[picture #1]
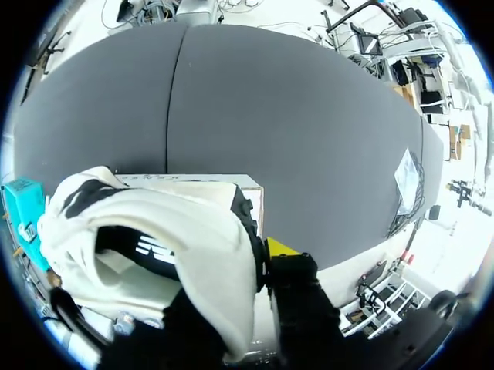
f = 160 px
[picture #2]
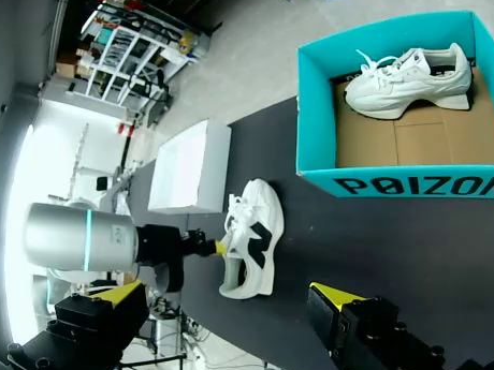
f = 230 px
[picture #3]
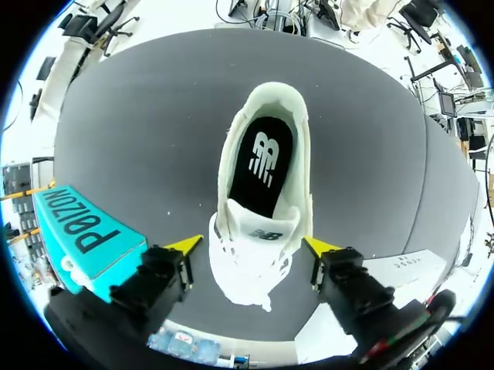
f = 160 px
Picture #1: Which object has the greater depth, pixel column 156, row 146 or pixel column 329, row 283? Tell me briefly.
I think pixel column 329, row 283.

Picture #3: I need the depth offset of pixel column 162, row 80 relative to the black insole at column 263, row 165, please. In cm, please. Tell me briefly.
It's 3.7 centimetres deeper.

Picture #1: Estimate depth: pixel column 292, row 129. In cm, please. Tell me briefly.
Roughly 32.9 centimetres.

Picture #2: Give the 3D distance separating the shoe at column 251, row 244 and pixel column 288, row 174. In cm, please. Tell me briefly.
Looks like 19.2 centimetres.

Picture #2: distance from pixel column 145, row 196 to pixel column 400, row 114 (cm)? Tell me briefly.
They're about 124.5 centimetres apart.

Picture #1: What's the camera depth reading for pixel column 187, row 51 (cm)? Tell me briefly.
About 24.3 centimetres.

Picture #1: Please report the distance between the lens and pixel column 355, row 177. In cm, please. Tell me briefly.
It's 39.9 centimetres away.

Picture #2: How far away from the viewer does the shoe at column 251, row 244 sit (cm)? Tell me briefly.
Maybe 48.9 centimetres.

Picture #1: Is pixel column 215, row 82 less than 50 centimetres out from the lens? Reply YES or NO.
YES

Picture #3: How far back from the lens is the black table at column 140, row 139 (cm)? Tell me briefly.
Approximately 23.0 centimetres.

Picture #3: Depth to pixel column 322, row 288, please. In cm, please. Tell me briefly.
6.9 centimetres or so.

